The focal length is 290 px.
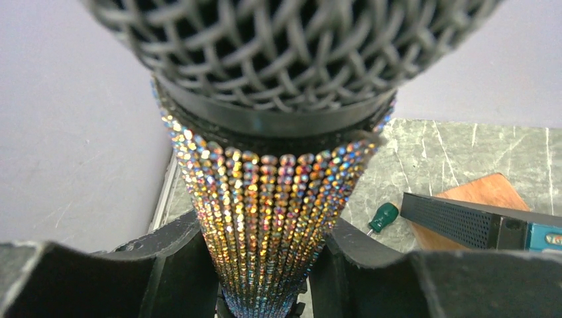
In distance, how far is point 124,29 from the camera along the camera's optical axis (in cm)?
3.9

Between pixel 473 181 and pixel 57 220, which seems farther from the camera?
pixel 473 181

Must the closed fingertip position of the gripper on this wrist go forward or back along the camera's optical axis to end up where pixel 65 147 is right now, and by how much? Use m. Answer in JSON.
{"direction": "forward", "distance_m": 0.203}

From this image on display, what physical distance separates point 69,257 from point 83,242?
1.470 feet

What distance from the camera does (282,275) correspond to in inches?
3.45

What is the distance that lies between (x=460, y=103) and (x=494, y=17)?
0.644ft

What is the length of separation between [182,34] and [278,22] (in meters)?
0.013

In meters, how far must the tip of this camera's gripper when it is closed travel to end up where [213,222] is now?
0.079

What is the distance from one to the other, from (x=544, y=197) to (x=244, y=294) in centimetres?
68.9

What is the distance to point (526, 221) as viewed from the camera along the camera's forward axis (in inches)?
9.14

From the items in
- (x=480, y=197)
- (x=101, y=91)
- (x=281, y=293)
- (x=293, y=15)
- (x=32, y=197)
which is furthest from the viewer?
(x=480, y=197)

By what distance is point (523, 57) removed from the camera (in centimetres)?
47.6

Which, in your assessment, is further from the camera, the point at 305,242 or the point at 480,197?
the point at 480,197

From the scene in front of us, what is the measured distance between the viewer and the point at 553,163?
577mm

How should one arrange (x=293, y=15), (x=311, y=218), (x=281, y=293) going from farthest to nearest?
(x=281, y=293)
(x=311, y=218)
(x=293, y=15)

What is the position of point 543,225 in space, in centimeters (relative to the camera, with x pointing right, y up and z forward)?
(21.2, -5.2, 22.8)

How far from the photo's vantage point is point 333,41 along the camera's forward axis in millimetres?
39

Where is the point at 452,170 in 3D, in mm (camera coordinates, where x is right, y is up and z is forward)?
(350, -20, 576)

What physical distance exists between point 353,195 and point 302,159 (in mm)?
524

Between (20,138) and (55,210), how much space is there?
96mm

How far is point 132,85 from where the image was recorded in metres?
0.491

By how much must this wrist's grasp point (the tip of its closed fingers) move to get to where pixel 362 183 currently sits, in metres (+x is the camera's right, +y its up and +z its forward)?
(0.168, -0.027, 0.416)

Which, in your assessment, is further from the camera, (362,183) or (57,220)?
(362,183)

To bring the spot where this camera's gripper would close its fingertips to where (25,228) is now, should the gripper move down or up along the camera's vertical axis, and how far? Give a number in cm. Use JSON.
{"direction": "down", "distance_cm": 5.5}

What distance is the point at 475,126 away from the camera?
0.623 metres

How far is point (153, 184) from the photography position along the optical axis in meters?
0.575

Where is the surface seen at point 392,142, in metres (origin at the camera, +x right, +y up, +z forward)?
(0.240, 0.040, 0.610)
